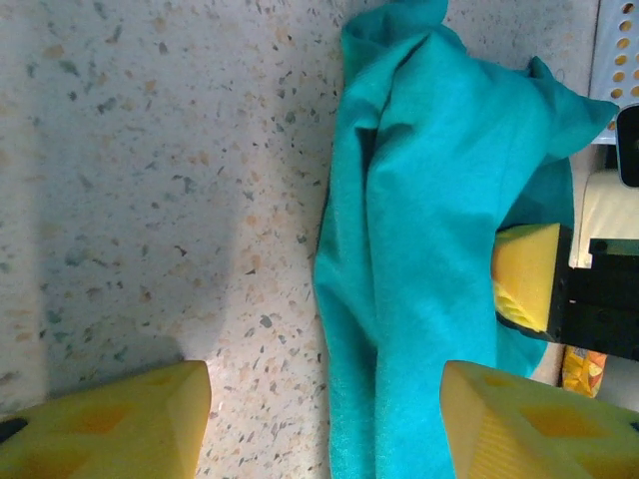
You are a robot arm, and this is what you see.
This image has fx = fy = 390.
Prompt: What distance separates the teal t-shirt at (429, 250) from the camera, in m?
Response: 0.124 m

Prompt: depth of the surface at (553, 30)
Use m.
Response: 0.276 m

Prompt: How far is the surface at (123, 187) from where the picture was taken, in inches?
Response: 3.1 in

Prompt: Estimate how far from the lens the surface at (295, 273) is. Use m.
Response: 0.117 m

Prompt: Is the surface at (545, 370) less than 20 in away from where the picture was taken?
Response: Yes

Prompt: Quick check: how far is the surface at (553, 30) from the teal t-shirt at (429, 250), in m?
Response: 0.253 m

